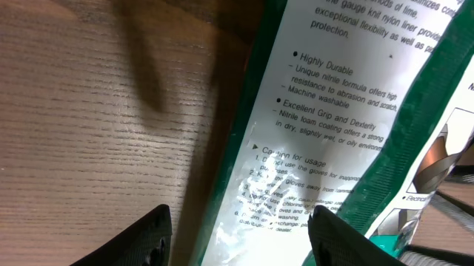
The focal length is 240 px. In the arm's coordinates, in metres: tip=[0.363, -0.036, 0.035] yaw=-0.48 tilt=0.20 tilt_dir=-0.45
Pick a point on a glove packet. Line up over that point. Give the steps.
Glove packet: pixel (255, 195)
Going straight down, the gripper lands at: (229, 191)
Error right in the image ≈ 0.012 m
Error up in the image ≈ -0.002 m
Image right, in the arm's axes = (cos(yaw), sin(yaw)) = (cos(-0.48), sin(-0.48)) = (0.887, -0.462)
Image up, in the arm's axes = (-sin(yaw), cos(yaw)) = (0.462, 0.887)
Move = error right × image right + error up × image up = 0.012 × (0.887, -0.462) + (-0.002) × (0.462, 0.887) = (0.010, -0.007) m
Goal = tip + move = (0.363, -0.036) + (0.010, -0.007) = (0.373, -0.043) m
Length of the move = √(0.010² + (-0.007)²) = 0.012 m
Lined up before moving (within 0.02 m)? 0.012 < 0.02, so yes
